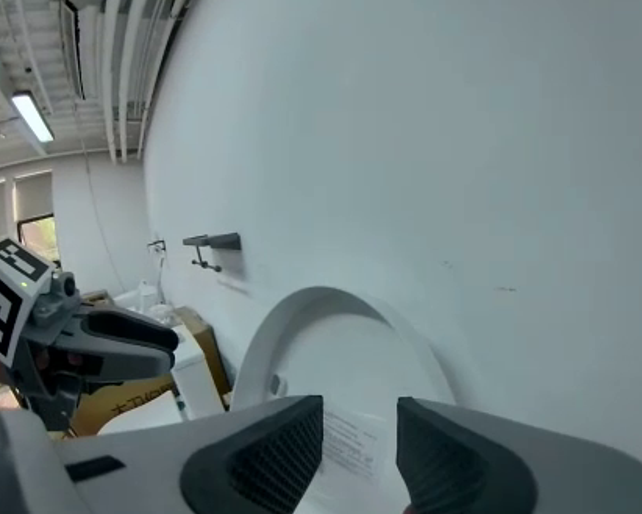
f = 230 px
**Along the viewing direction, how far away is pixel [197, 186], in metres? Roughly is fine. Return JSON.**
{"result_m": 0.94}

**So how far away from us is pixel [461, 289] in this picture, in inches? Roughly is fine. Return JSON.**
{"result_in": 9}

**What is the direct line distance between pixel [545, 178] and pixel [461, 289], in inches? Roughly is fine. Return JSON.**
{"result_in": 6}

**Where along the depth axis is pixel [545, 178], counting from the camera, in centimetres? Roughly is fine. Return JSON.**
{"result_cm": 16}

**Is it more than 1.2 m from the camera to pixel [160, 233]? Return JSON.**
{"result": true}

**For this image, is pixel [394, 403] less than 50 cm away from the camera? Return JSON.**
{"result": true}

